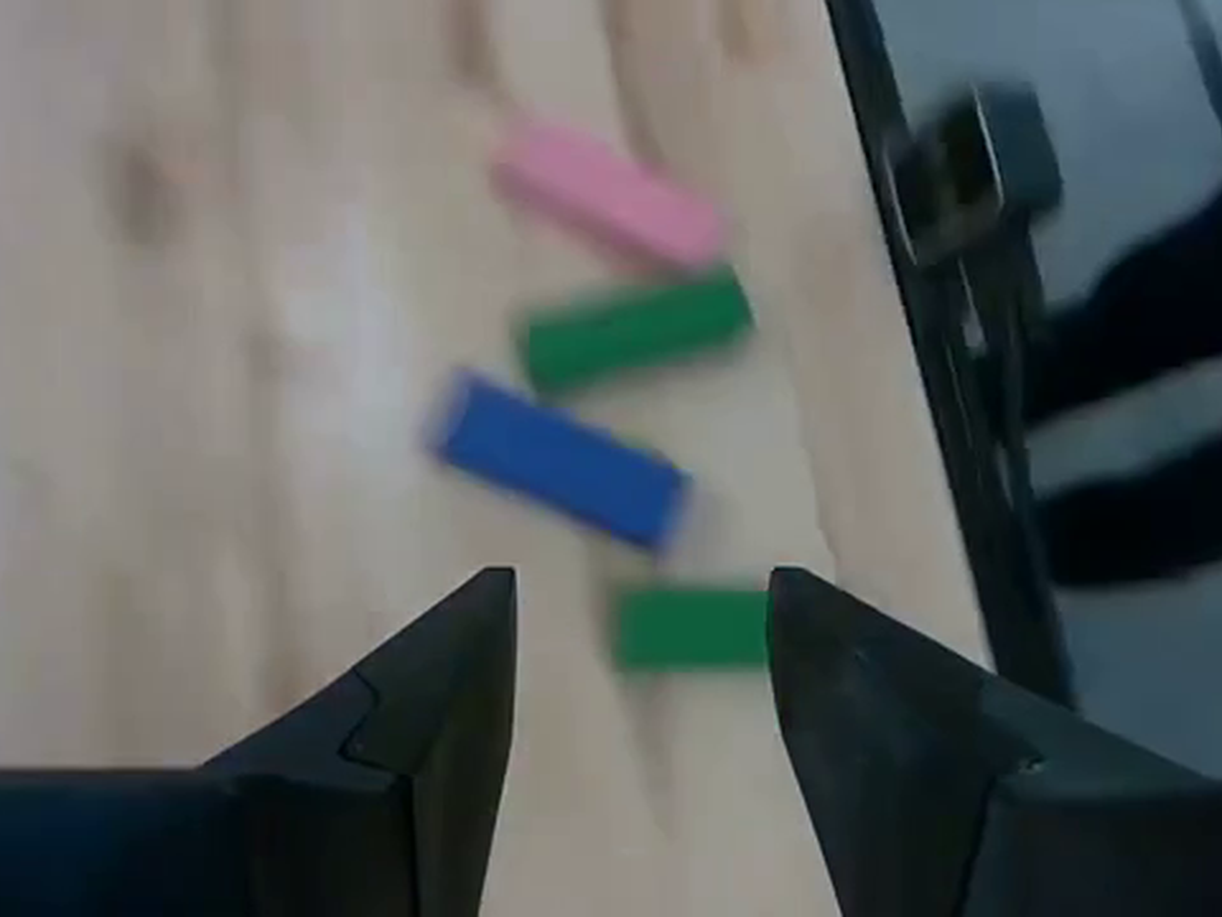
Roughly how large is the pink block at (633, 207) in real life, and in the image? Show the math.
Physical size ≈ 7.9 cm
Opposite edges: (505, 143), (721, 251)
Apparent size = √((721 − 505)² + (251 − 143)²) = 241 px
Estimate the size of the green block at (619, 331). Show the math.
Physical size ≈ 7.5 cm
Opposite edges: (524, 360), (741, 296)
Apparent size = √((741 − 524)² + (360 − 296)²) = 226 px
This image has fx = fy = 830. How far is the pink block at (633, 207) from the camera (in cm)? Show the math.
Distance from the camera = focal length × physical size / apparent size = 830 × 7.9 / 241 = 27.2 cm
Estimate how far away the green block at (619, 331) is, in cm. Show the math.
Distance from the camera = focal length × physical size / apparent size = 830 × 7.5 / 226 = 27.5 cm
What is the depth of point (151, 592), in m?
0.222
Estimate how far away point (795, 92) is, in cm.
31.4
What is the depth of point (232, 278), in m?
0.247
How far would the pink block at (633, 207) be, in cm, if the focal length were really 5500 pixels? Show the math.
Distance from the camera = focal length × physical size / apparent size = 5500 × 7.9 / 241 = 180.3 cm
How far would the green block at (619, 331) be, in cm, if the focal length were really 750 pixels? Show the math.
Distance from the camera = focal length × physical size / apparent size = 750 × 7.5 / 226 = 24.9 cm
